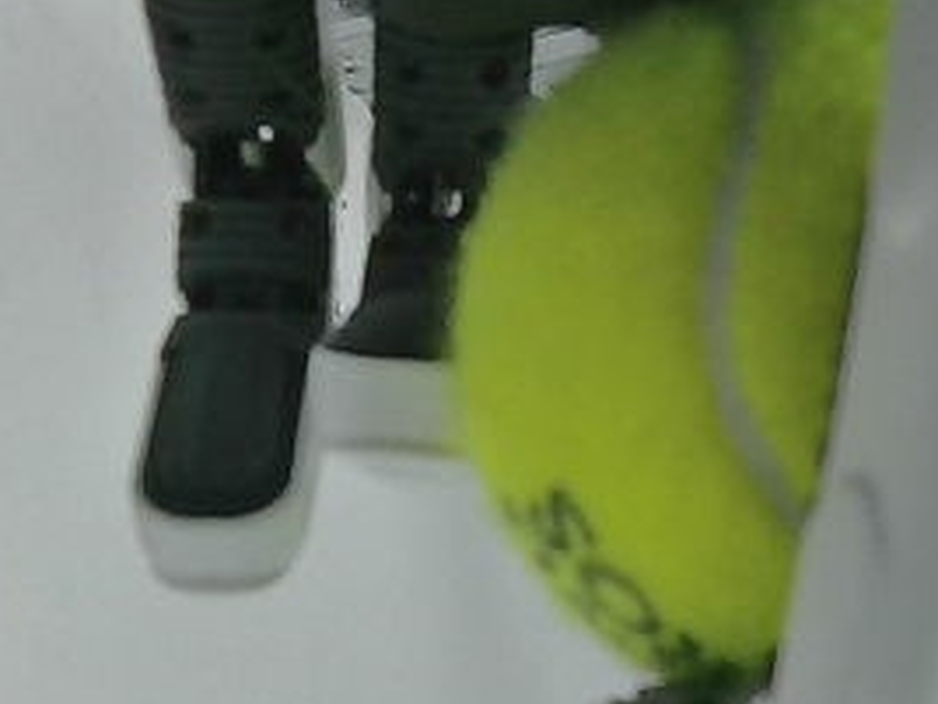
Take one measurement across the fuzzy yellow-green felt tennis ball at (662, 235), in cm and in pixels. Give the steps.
Physical size ≈ 4.4 cm
Opposite edges: (597, 630), (701, 8)
Size in pixels = √((701 − 597)² + (630 − 8)²) = 631 px
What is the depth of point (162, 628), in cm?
47.8
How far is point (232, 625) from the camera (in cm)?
51.9
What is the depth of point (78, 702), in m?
0.430
